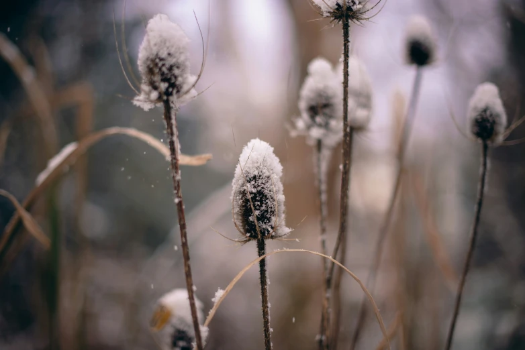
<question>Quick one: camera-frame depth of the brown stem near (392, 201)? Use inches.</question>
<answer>It's 18.0 inches away.</answer>
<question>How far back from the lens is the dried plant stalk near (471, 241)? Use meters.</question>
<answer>The depth is 0.405 meters.</answer>
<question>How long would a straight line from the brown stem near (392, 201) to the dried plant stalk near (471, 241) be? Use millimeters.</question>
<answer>84 millimeters or so.</answer>
